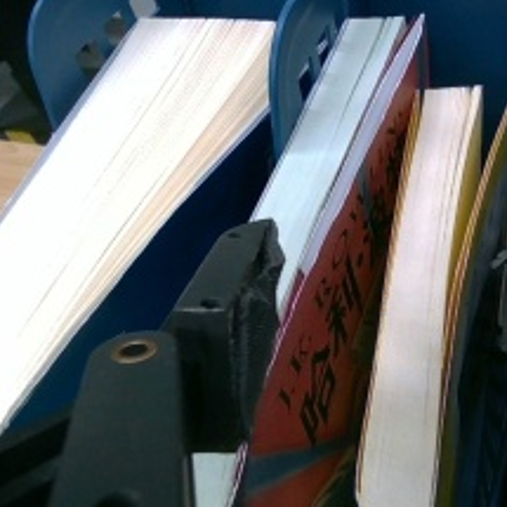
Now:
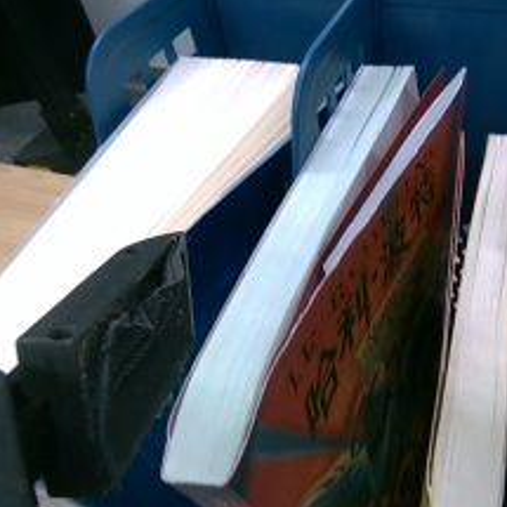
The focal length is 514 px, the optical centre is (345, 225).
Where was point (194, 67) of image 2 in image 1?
[156, 30]
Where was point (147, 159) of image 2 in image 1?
[108, 144]
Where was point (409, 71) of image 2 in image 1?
[399, 24]
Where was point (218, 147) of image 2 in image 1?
[187, 126]
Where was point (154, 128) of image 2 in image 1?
[114, 106]
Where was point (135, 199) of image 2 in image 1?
[97, 194]
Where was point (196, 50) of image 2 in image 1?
[158, 9]
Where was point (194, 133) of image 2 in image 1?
[160, 110]
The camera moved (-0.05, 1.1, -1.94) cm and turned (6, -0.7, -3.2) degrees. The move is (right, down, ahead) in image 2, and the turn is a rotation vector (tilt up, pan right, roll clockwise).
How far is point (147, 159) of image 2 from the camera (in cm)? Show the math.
Same point in image 1: (108, 144)
Lens distortion: small
With the camera's turn undone = (108, 144) rotated by (-6, 0.7, 3.2) degrees = (122, 186)
Shift in y = 186 - 159 = 27 px
Pixels from centre = 186 - 225 = -39 px
Depth = (focal length · move down - pixels from centre · move ahead) / shift = (514 · 1.1 - (-39) · (-1.94)) / 27 = (565.4 - 75.66) / 27 = 489.74 / 27 = 18.1 cm
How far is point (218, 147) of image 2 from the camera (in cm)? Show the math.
Same point in image 1: (187, 126)
Lens distortion: small
With the camera's turn undone = (187, 126) rotated by (-6, 0.7, 3.2) degrees = (200, 173)
Shift in y = 173 - 147 = 26 px
Pixels from centre = 173 - 225 = -52 px
Depth = (focal length · move down - pixels from centre · move ahead) / shift = (514 · 1.1 - (-52) · (-1.94)) / 26 = (565.4 - 100.88) / 26 = 464.52 / 26 = 17.9 cm
